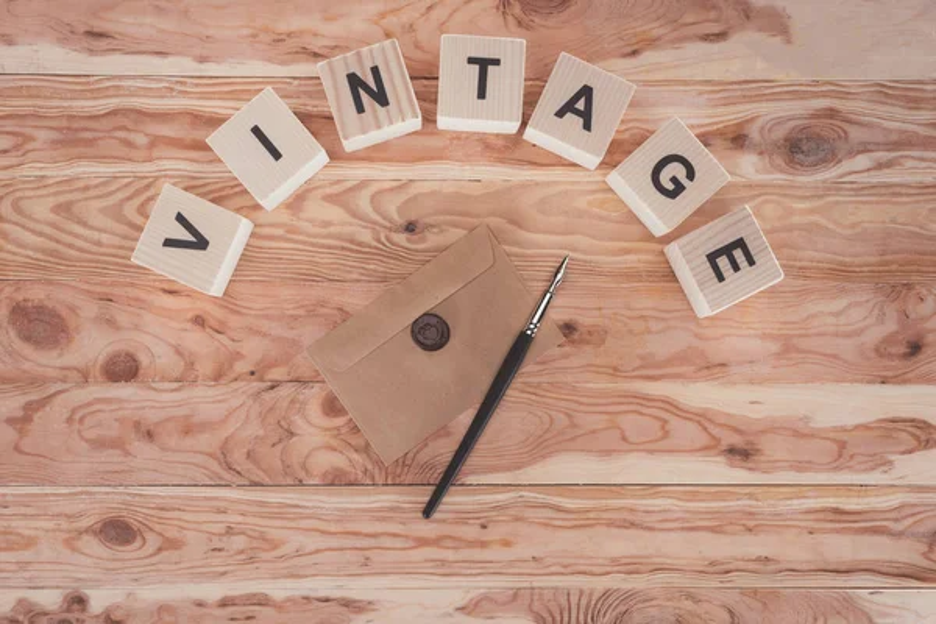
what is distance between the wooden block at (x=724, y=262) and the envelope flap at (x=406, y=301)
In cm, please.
17.4 cm
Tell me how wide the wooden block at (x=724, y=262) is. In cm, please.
5.2 cm
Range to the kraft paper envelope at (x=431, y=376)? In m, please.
0.589 m
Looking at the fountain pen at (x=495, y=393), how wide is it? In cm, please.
0.8 cm
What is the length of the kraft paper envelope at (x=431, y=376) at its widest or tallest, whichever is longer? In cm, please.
11.9 cm
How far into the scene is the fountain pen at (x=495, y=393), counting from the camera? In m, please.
0.583 m
